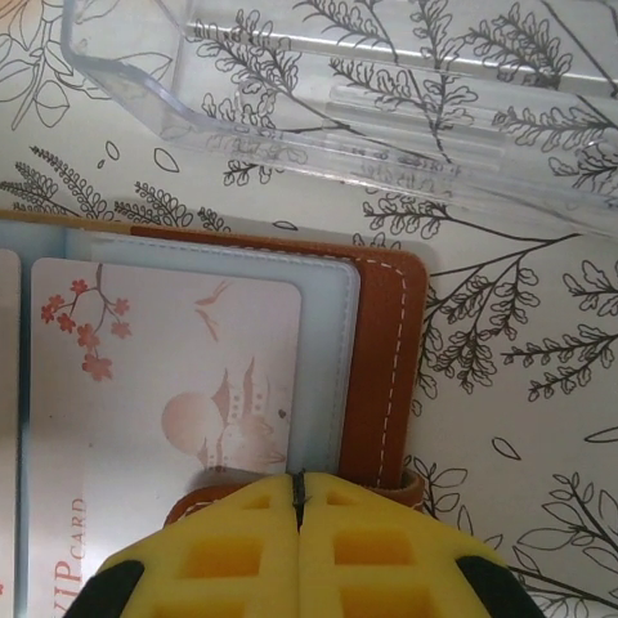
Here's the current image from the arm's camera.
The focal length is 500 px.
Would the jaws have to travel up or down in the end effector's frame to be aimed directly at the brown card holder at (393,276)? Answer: It's up.
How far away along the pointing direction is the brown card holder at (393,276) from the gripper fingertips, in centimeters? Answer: 1.4 cm in the pointing direction.
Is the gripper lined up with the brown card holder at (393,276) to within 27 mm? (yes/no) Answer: no
